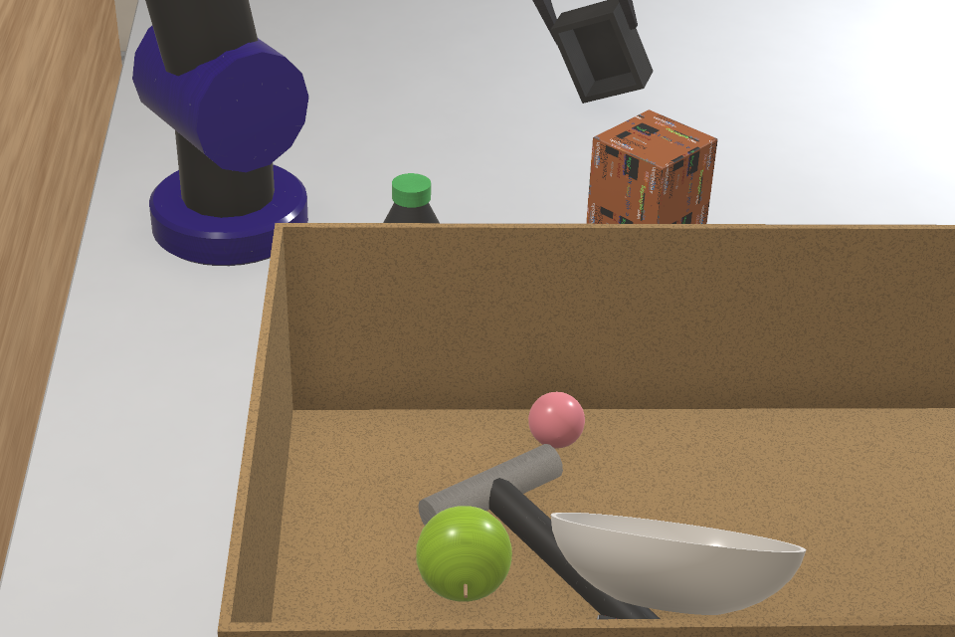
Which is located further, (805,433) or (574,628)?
(805,433)

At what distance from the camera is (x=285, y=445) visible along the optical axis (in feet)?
3.62

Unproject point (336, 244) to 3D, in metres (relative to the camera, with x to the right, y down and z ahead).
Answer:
(-0.102, -0.054, 1.096)

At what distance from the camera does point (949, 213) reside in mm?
1465

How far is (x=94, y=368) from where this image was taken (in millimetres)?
1223

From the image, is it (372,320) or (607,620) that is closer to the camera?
(607,620)

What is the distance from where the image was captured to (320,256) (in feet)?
3.61

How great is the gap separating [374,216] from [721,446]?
0.44 metres

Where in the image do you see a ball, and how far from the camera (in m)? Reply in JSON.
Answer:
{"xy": [556, 419], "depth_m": 1.123}

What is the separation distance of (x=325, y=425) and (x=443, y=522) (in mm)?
206

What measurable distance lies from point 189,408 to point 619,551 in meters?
0.43

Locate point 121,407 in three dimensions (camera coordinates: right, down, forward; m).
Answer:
(-0.279, 0.070, 1.183)

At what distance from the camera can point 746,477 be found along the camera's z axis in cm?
112.8

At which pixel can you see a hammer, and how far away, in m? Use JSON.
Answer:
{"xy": [527, 519], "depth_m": 1.049}

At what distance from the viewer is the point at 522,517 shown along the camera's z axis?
1.05 m

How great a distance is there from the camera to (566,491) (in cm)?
111.0

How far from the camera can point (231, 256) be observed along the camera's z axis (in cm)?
134.5

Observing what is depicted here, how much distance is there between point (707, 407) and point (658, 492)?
0.11 m

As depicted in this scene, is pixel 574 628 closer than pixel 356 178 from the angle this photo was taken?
Yes
